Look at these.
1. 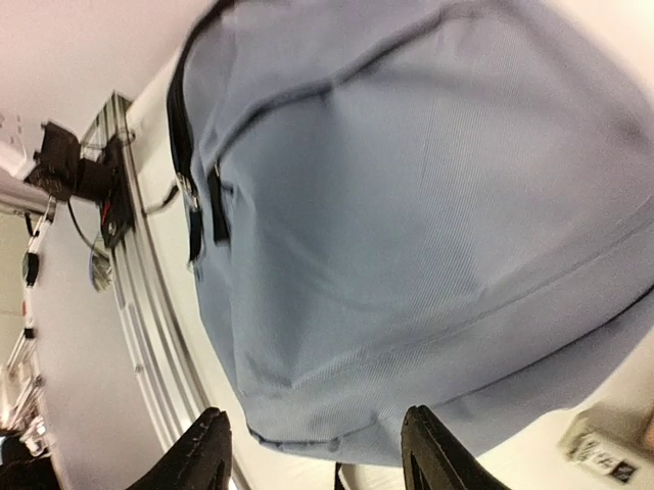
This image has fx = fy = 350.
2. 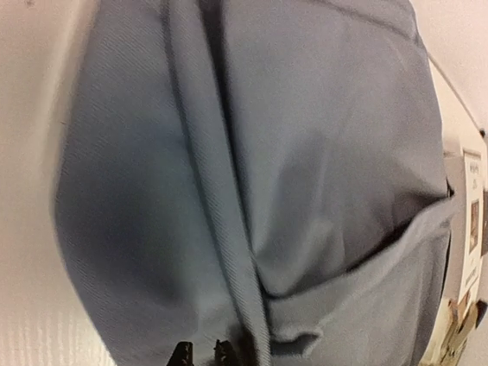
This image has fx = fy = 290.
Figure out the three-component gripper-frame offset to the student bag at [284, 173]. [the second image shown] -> 1.8 in to the right; 1.2 in up; 3.9 in forward
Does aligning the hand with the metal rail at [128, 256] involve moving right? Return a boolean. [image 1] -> False
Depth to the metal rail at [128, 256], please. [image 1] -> About 16.5 in
